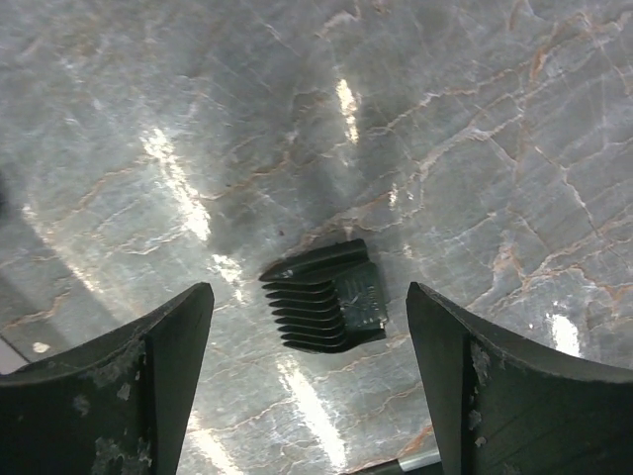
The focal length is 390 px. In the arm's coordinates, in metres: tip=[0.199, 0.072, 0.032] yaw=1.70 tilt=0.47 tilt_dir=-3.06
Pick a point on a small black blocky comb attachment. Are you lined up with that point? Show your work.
Small black blocky comb attachment: at (323, 291)
Spot straight below the gripper: (309, 268)
Error right in the image ≈ 0.007 m
Error up in the image ≈ -0.009 m
Image right, in the arm's axes = (cos(yaw), sin(yaw)) = (cos(1.70), sin(1.70)) = (-0.129, 0.992)
Image up, in the arm's axes = (-sin(yaw), cos(yaw)) = (-0.992, -0.129)
Move = error right × image right + error up × image up = 0.007 × (-0.129, 0.992) + (-0.009) × (-0.992, -0.129) = (0.008, 0.008) m
New position = tip + move = (0.199, 0.072) + (0.008, 0.008) = (0.207, 0.080) m
Length of the move = √(0.008² + 0.008²) = 0.011 m
Lined up (within 0.02 m)? 0.011 < 0.02, so yes
